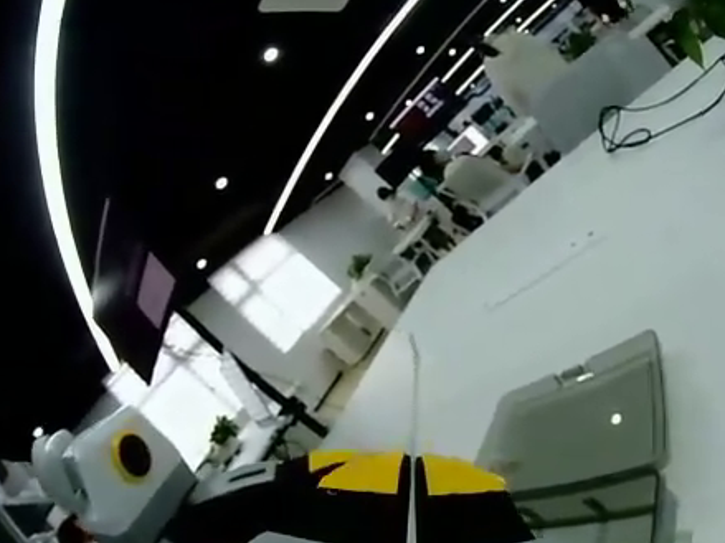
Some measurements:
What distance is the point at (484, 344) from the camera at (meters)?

0.496 meters

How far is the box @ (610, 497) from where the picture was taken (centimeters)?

13.1 centimeters

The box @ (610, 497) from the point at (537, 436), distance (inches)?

3.8 inches

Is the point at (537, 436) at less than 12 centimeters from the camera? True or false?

false

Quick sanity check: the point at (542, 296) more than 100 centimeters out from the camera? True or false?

false

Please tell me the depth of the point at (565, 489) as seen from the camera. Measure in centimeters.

15.3 centimeters

